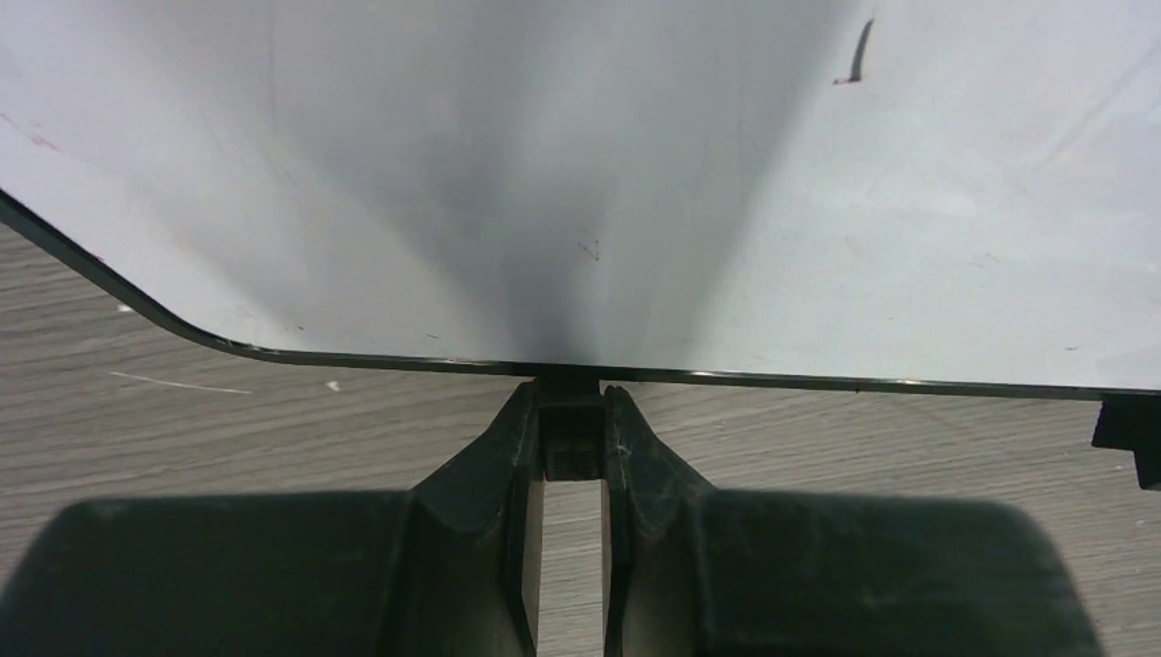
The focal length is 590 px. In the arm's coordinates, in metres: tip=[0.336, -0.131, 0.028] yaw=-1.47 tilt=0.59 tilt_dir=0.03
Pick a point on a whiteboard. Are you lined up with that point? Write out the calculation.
Whiteboard: at (603, 184)
Where the gripper would land: (570, 403)
Gap right in the image: about 0.005 m
Gap up in the image: about 0.055 m
Image right, in the arm's axes = (cos(yaw), sin(yaw)) = (cos(-1.47), sin(-1.47)) = (0.101, -0.995)
Image up, in the arm's axes = (-sin(yaw), cos(yaw)) = (0.995, 0.101)
Move = gap right * image right + gap up * image up = 0.005 * (0.101, -0.995) + 0.055 * (0.995, 0.101) = (0.055, 0.001) m
Target = tip + move = (0.336, -0.131) + (0.055, 0.001) = (0.391, -0.130) m
Length of the move = sqrt(0.055^2 + 0.001^2) = 0.055 m
Lined up (within 0.02 m)? 0.055 >= 0.02, so no
